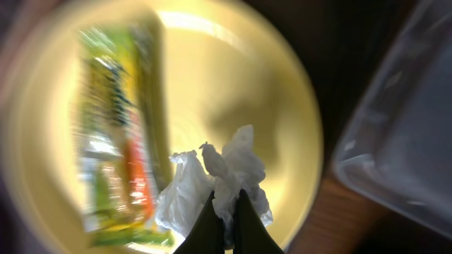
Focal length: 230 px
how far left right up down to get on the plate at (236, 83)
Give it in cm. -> 1 cm right; 4 cm up
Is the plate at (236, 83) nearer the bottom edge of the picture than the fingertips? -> no
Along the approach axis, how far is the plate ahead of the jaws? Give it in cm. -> 7 cm
